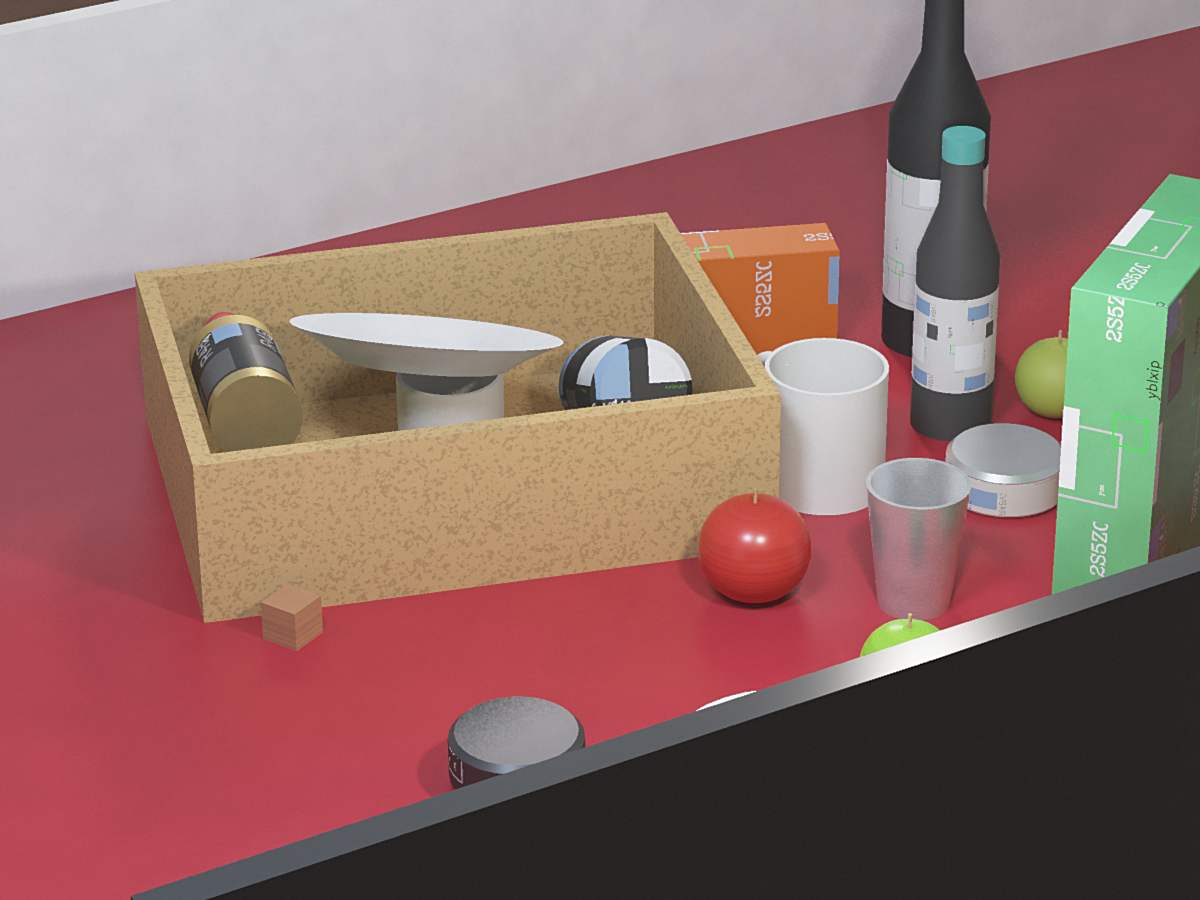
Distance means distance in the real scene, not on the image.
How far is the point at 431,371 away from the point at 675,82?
675mm

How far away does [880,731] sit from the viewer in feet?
5.76

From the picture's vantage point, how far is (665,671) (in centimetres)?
228.6

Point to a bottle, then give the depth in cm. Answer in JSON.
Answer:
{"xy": [956, 299], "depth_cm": 250.1}

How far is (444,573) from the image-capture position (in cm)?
237.0

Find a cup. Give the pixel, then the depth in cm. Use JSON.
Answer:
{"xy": [916, 534], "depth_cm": 229.7}

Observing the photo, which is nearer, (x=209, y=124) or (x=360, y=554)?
(x=360, y=554)

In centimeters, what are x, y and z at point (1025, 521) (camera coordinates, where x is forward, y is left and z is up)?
(245.4, -29.8, -5.0)

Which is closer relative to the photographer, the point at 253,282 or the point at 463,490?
the point at 463,490

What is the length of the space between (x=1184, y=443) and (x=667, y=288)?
505 millimetres

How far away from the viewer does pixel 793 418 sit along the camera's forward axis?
243.5 cm

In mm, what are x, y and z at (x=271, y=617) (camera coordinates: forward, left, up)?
(2311, 217, -111)

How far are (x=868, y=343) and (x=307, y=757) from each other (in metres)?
0.69

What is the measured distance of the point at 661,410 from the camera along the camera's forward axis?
2.35m

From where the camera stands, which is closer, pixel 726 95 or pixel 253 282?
pixel 253 282

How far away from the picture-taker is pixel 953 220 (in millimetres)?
2485

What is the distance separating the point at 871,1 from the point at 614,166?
0.28m

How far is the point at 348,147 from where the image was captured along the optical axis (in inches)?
111.76

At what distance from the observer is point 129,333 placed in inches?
107.06
